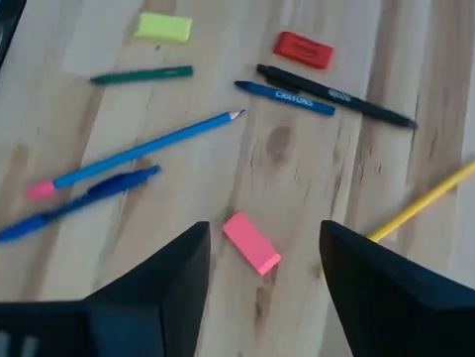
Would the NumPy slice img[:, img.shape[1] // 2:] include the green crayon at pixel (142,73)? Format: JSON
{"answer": "no"}
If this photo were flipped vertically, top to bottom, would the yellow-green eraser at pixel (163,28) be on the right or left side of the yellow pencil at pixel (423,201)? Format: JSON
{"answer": "left"}
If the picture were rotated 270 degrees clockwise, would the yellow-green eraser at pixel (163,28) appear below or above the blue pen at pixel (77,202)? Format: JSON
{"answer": "above"}
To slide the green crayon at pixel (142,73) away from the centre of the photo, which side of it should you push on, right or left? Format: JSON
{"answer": "right"}
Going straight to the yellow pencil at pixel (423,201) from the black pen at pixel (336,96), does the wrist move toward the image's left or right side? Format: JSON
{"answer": "right"}
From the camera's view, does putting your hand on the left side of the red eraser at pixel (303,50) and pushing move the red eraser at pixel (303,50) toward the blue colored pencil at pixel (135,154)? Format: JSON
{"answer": "no"}
